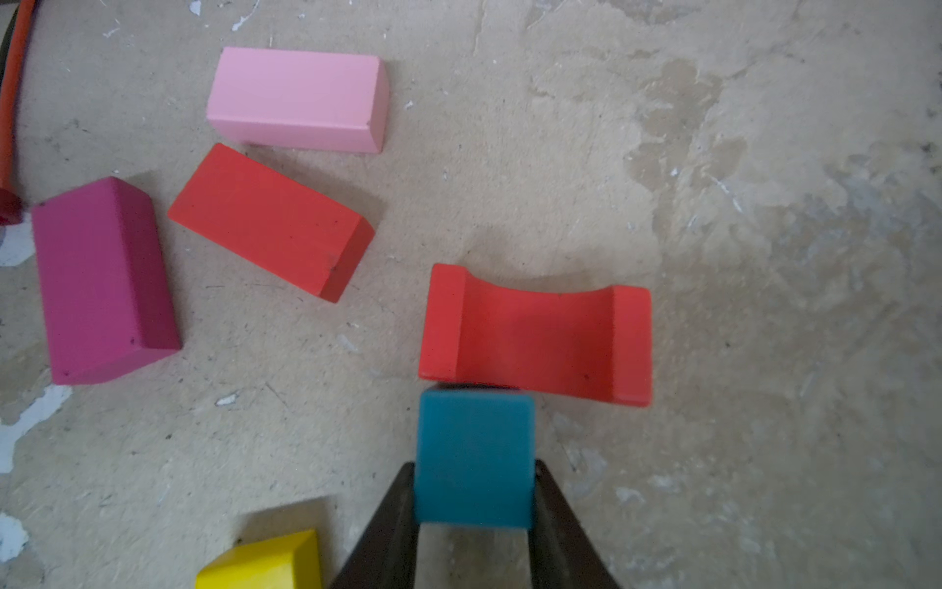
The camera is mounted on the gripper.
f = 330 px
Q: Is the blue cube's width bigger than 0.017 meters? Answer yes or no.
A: yes
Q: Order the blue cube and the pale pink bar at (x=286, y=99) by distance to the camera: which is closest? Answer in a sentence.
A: Of the blue cube and the pale pink bar at (x=286, y=99), the lower depth value goes to the blue cube.
